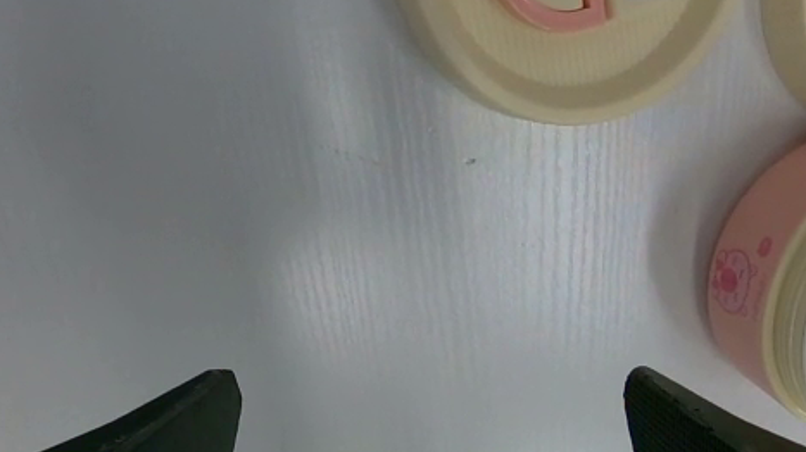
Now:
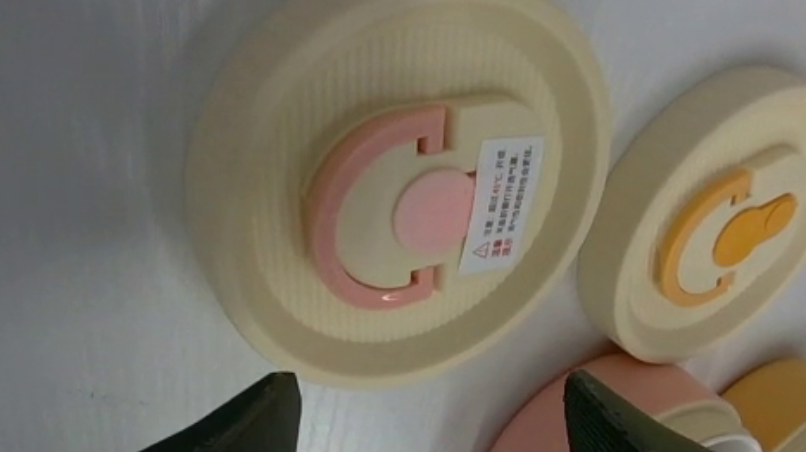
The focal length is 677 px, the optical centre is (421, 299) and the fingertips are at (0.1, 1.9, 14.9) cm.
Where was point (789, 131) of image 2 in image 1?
out of view
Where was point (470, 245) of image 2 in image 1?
out of view
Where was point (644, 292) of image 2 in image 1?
out of view
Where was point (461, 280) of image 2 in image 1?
[632, 4]
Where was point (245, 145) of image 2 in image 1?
out of view
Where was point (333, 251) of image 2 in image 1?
out of view
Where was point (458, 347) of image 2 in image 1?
[645, 83]
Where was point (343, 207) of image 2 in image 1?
out of view
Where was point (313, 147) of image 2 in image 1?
out of view
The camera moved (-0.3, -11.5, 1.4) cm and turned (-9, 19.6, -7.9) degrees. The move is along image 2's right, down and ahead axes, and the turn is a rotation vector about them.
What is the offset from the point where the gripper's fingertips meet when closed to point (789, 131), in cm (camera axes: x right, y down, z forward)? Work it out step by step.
Match in image 1: out of view, so can't triangulate
Estimated depth ≈ 23.3 cm
Right of the camera = (x - centre x) * depth / focal length = (789 - 421) * 23.3 / 677 = 12.7 cm
Down from the camera = (y - centre y) * depth / focal length = (131 - 299) * 23.3 / 677 = -5.8 cm
Offset = (right, down, depth) - fingertips = (12.7, -5.8, 23.3) - (0.1, 1.9, 14.9) = (12.6, -7.7, 8.4) cm
Between the fingers? no
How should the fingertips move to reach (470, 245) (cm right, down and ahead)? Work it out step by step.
Match in image 1: out of view, so can't triangulate
Estimated depth ≈ 18.6 cm
Right of the camera = (x - centre x) * depth / focal length = (470 - 421) * 18.6 / 677 = 1.3 cm
Down from the camera = (y - centre y) * depth / focal length = (245 - 299) * 18.6 / 677 = -1.5 cm
Offset = (right, down, depth) - fingertips = (1.3, -1.5, 18.6) - (0.1, 1.9, 14.9) = (1.2, -3.4, 3.7) cm
Between the fingers? no
